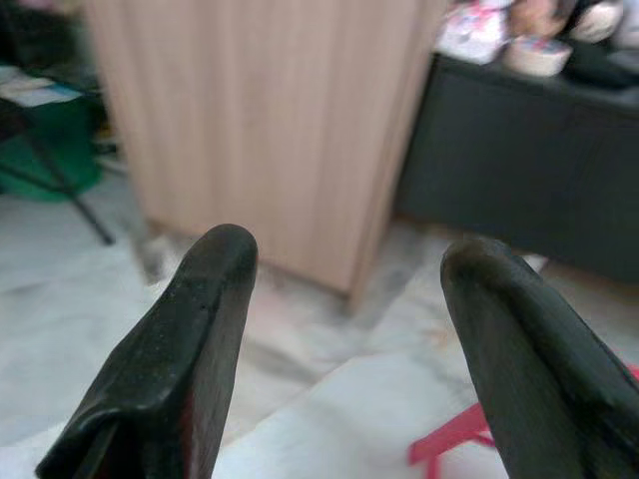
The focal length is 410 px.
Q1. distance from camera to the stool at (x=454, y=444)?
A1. 63.4cm

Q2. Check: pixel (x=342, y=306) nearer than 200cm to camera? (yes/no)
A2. yes

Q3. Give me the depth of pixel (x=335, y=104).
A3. 65.6cm

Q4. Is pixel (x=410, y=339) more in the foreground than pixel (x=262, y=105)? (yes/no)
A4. no

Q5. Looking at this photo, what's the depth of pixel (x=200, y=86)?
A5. 73.2cm

